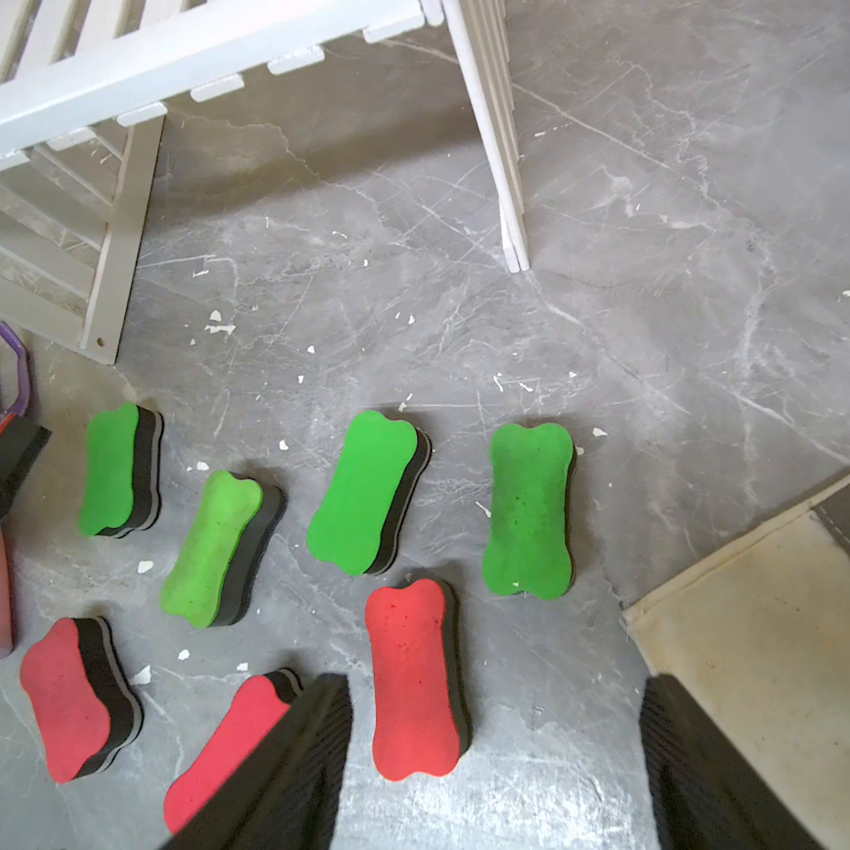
Would you mind estimating how wide the end green eraser at 205,591 is? Answer in meters.
I'd say 0.037 metres.
Can the hand, opened 0.08 metres, get around the red eraser at 423,736? Answer yes or no.
Yes.
Out of the red eraser at 423,736 and the end green eraser at 205,591, which one is the farther away?
It's the end green eraser.
